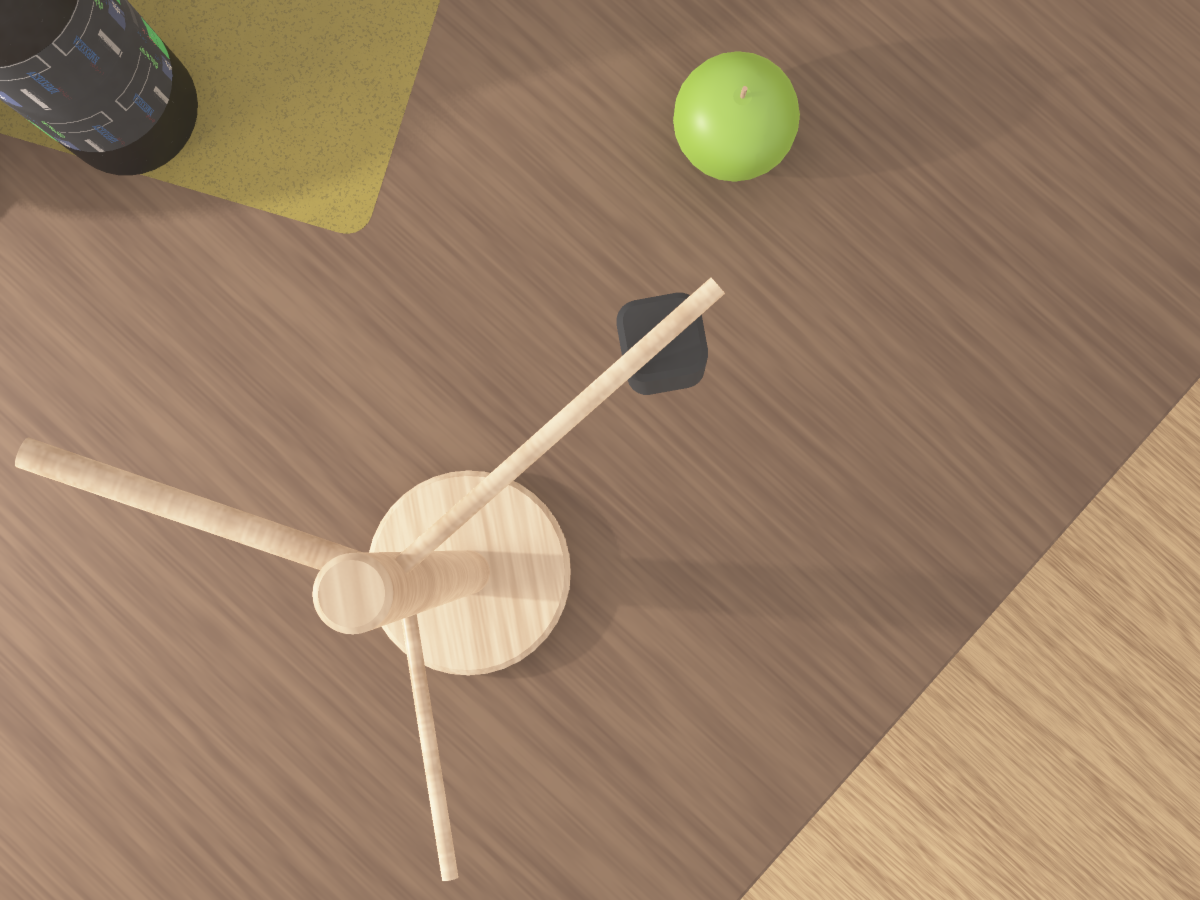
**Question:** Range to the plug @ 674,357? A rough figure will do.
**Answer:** 36 cm

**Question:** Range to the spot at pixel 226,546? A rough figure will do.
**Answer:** 65 cm

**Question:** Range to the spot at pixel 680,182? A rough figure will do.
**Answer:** 66 cm

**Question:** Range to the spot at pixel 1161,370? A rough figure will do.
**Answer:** 65 cm

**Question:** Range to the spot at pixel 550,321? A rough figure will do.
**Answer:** 66 cm

